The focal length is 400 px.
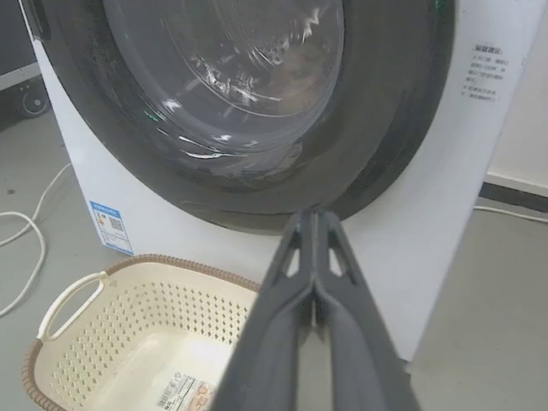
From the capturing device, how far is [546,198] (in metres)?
0.880

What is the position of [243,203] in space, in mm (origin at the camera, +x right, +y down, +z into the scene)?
(-37, -2, 493)

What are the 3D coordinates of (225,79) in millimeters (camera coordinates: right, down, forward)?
(-60, -159, 505)

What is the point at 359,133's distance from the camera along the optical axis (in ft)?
1.210

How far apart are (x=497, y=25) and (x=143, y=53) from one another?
0.410 metres

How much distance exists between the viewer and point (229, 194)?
1.632 ft

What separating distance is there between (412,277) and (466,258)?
38.4cm

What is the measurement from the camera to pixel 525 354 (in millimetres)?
631

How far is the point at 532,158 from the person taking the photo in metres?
0.854

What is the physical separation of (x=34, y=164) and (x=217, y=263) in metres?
0.745

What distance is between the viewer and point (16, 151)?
116.7 cm

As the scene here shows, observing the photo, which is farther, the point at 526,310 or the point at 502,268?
the point at 502,268

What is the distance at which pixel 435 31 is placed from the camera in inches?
11.23

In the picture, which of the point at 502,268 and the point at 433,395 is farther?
the point at 502,268

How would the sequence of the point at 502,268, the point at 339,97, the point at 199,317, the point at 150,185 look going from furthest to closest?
the point at 502,268, the point at 199,317, the point at 150,185, the point at 339,97

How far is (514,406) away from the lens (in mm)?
566

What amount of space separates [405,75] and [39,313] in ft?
2.348

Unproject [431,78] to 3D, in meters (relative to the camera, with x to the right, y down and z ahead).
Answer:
(0.124, -0.100, 0.304)

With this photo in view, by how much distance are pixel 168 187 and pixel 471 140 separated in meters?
0.380

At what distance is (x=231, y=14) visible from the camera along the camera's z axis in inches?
17.72

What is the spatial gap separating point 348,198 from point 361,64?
0.134 m

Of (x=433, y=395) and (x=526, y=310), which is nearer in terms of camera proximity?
(x=433, y=395)

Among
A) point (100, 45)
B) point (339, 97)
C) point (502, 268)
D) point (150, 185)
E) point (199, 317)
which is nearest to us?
point (339, 97)
